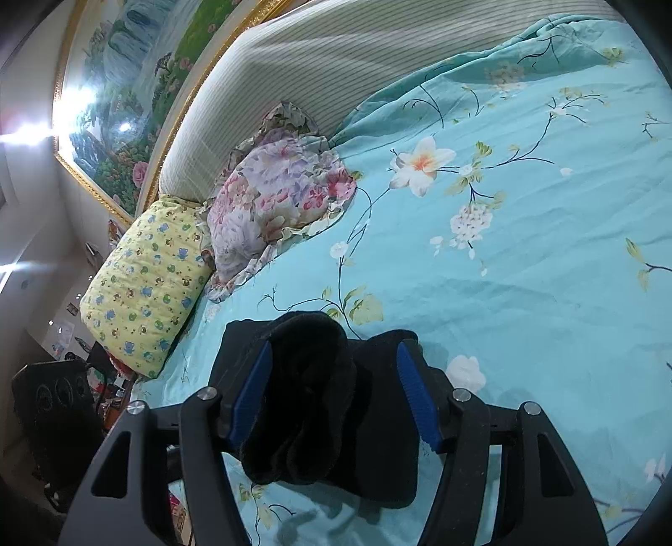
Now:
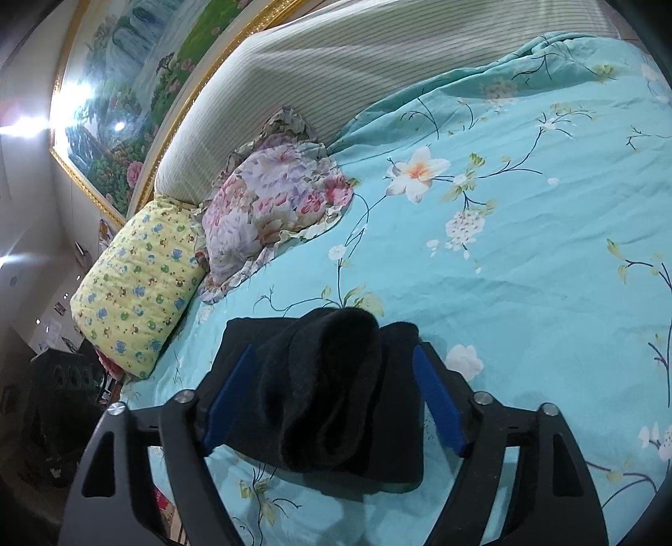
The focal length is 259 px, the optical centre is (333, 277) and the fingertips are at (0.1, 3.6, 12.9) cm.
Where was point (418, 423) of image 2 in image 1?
[413, 438]
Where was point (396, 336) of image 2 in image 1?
[392, 346]
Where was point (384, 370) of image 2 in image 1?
[369, 381]
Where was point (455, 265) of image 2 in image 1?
[459, 265]
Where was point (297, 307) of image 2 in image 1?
[298, 308]
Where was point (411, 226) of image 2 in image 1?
[415, 221]
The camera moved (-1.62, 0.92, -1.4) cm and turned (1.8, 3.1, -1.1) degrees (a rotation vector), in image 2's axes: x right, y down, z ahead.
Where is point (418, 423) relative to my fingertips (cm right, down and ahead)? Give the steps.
In image 1: (413, 438)
Lens distortion: too large to triangulate
Estimated depth: about 14.6 cm
Right of the camera: about 5.7 cm
Down from the camera: about 9.7 cm
Offset = (right, down, depth) - fingertips = (5.7, 9.7, 14.6) - (0.1, 3.6, 12.9) = (5.6, 6.1, 1.7) cm
Is that point where the fingertips would close? no
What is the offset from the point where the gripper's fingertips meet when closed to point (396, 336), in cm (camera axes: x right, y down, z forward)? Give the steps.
In image 1: (392, 346)
Lens distortion: small
Without the rotation = (392, 346) rotated by (-1.8, -3.1, 1.1) degrees = (376, 355)
Parallax in x = 376 - 396 = -20 px
Pixels from centre = 376 - 333 = 43 px
Depth = (focal length * move right - pixels from centre * move ahead) / parallax = (259 * (-1.62) - 43 * (-1.4)) / (-20) = (-419.58 - (-60.2)) / (-20) = -359.38 / (-20) = 18.0 cm
Right of the camera: about 4.6 cm
Down from the camera: about 4.3 cm
Offset = (right, down, depth) - fingertips = (4.6, 4.3, 18.0) - (0.1, 3.6, 12.9) = (4.5, 0.7, 5.1) cm
Is that point where the fingertips would close? no
